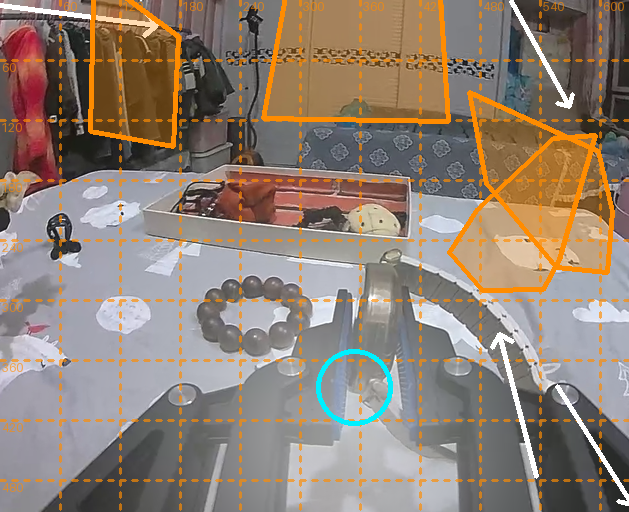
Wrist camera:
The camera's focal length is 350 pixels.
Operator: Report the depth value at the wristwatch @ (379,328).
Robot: 0.10 metres
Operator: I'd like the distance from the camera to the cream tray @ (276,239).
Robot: 0.38 metres
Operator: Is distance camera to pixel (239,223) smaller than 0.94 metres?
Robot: yes
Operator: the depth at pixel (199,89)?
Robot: 2.32 metres
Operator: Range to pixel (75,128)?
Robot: 1.35 metres
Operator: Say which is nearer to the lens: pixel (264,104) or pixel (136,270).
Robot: pixel (136,270)
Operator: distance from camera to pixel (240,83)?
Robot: 3.41 metres
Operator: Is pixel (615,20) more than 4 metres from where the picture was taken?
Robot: no
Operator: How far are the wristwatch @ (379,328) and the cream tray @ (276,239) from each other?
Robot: 0.29 metres
